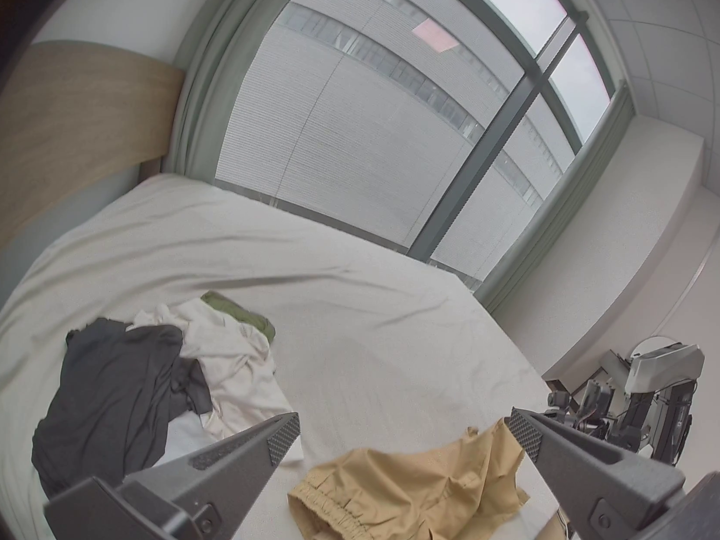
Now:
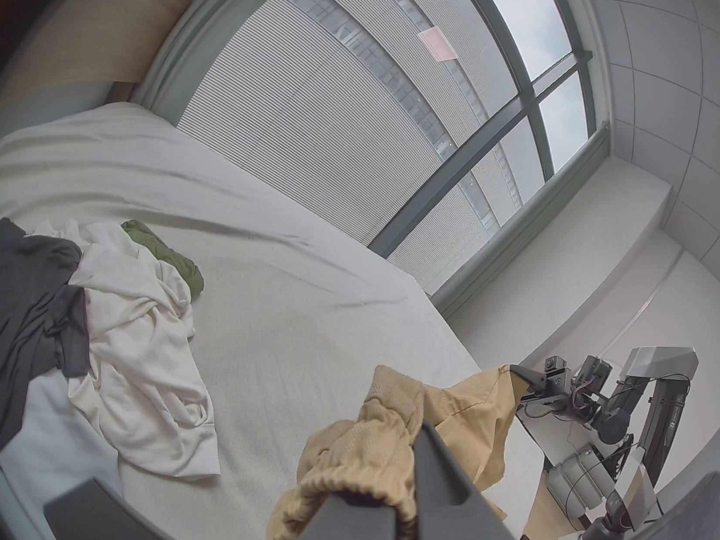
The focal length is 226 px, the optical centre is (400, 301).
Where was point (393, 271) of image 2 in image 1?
[434, 274]
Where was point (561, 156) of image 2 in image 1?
[586, 124]
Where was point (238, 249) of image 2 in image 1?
[294, 293]
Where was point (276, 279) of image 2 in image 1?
[327, 313]
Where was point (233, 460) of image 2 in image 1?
[311, 449]
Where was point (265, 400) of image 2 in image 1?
[330, 410]
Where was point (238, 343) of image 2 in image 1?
[306, 370]
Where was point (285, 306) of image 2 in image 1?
[337, 334]
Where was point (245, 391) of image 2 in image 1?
[315, 405]
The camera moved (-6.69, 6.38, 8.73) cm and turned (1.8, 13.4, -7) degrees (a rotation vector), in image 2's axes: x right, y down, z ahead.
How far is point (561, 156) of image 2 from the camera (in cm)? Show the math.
Same point in image 1: (586, 124)
Lens distortion: too large to triangulate
Estimated depth ~ 166.1 cm
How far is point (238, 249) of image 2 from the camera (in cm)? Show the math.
Same point in image 1: (294, 293)
Lens distortion: too large to triangulate
Estimated depth ~ 41.3 cm
